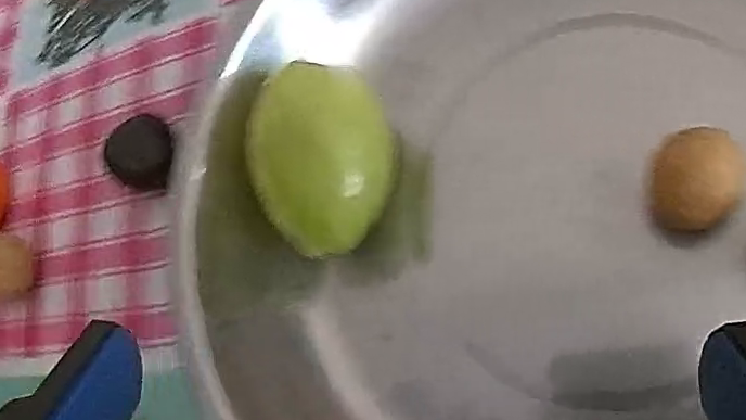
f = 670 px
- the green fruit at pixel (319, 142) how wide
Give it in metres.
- Approximately 0.040 m.
